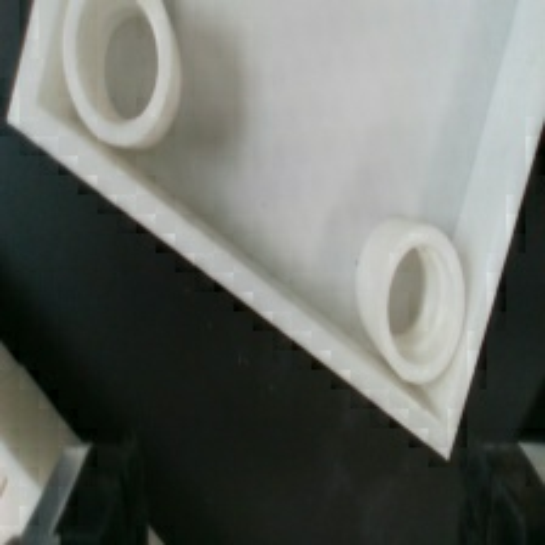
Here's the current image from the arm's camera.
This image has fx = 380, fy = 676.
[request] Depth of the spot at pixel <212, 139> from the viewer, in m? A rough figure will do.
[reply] 0.15 m
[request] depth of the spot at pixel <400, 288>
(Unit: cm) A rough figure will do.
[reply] 16 cm
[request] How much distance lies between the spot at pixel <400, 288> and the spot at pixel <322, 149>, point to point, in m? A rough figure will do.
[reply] 0.05 m
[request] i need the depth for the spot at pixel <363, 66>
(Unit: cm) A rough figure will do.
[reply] 16 cm
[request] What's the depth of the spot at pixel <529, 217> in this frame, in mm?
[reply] 171 mm
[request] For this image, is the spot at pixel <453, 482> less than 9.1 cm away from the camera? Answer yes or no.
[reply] No
